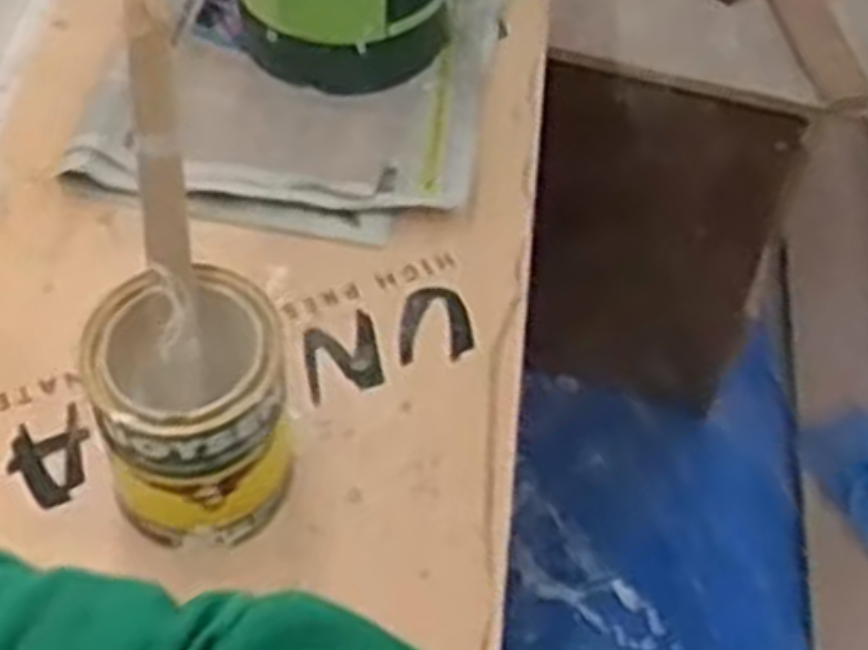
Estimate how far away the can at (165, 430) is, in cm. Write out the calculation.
Opposite edges: (197, 264), (197, 543)
Real size ≈ 15.4 cm
Size in the image = 543 − 264 = 279 px
Focal length ≈ 1320 px
Depth = focal length × real size ÷ size in the image = 1320 × 15.4 ÷ 279 = 72.9 cm
